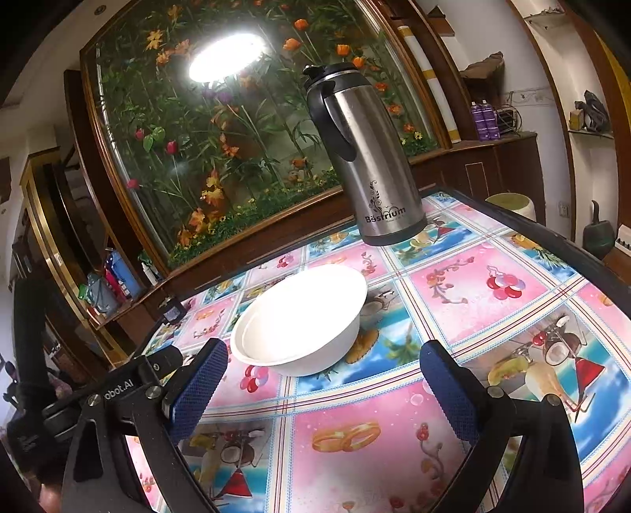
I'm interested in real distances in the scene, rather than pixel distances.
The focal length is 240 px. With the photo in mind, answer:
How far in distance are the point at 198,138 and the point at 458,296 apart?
1.31 m

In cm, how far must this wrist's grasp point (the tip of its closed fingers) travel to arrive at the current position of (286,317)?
16.2

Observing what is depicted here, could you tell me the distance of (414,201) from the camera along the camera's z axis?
351mm

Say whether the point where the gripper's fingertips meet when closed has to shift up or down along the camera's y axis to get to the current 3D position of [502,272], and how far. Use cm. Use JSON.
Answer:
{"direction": "up", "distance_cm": 3.5}

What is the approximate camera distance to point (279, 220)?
1.15 meters

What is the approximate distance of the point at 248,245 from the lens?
120.8cm

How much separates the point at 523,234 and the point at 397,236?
0.20 meters

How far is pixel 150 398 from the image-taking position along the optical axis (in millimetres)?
60

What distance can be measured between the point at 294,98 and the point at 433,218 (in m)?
1.02

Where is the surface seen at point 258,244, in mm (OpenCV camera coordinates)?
(-322, -139, 1205)

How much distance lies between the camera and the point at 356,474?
119 mm

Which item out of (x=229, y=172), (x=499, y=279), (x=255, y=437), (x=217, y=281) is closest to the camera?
(x=255, y=437)

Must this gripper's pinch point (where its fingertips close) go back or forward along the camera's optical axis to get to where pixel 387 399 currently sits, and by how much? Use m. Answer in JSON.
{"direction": "forward", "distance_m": 0.034}

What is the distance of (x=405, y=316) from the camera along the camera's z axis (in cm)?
23.2

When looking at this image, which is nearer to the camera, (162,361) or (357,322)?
(162,361)

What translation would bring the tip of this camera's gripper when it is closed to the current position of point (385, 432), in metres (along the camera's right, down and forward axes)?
(0.043, 0.077, 0.011)

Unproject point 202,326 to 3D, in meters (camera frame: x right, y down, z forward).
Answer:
(-0.230, 0.106, 0.421)

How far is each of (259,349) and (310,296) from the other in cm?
8.7

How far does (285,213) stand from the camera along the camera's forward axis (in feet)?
3.75

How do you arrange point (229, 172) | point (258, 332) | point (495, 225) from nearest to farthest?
1. point (258, 332)
2. point (495, 225)
3. point (229, 172)

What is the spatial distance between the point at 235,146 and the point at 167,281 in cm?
87.7

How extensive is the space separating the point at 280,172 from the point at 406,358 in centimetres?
115.3

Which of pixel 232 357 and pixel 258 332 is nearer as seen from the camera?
pixel 258 332

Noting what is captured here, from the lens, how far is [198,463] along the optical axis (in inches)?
6.18

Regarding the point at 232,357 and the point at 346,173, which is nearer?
the point at 232,357

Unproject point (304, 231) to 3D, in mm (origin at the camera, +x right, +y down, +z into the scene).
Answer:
(-86, -195, 1184)

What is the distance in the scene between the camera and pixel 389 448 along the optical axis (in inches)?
5.00
